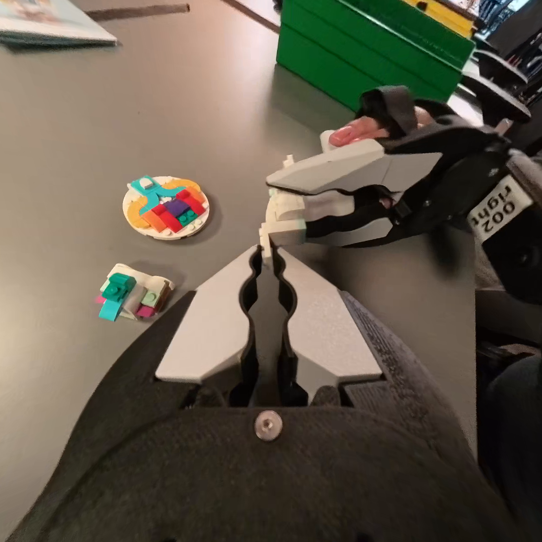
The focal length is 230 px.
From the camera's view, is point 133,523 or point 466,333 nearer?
point 133,523

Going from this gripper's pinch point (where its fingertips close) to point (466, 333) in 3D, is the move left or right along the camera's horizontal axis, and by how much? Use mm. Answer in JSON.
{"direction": "right", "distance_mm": 185}

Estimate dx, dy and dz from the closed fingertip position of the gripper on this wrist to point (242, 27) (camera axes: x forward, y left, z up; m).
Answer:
(0.285, 0.054, 0.453)

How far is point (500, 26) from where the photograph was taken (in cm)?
144.4

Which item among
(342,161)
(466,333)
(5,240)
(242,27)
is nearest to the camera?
(342,161)

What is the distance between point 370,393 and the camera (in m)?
0.060

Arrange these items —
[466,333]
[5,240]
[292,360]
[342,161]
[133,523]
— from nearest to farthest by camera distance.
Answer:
[133,523] < [292,360] < [342,161] < [5,240] < [466,333]

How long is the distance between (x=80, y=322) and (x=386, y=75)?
46.7cm

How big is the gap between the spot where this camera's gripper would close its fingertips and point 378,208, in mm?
90

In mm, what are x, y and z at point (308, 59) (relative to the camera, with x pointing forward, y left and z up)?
(370, -60, 343)

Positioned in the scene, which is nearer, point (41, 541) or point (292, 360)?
point (41, 541)

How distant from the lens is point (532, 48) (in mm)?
3233

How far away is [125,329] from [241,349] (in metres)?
0.110

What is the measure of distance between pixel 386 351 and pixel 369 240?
13.8 cm

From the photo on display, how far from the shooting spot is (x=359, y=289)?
20.8 centimetres

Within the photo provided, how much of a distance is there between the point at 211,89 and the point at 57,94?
0.552 feet

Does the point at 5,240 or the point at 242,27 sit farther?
the point at 242,27

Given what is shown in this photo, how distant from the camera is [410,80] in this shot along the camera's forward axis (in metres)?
0.322

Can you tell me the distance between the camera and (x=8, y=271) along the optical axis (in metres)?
0.141

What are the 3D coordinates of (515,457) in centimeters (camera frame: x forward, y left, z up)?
(21.2, -22.8, -17.4)

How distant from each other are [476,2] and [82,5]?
4.624m

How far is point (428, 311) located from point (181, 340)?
22.9cm

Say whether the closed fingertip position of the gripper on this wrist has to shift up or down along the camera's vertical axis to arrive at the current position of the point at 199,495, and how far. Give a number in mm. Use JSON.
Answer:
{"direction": "down", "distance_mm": 55}

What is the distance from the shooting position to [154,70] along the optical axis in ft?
0.949

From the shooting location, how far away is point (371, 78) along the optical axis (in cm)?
34.3

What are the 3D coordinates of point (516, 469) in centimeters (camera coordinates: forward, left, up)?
(20.8, -22.4, -18.2)

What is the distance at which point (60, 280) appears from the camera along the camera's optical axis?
0.147 meters
